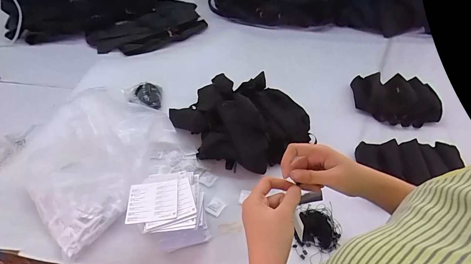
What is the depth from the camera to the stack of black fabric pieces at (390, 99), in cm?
98.5
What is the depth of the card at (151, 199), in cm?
59.4
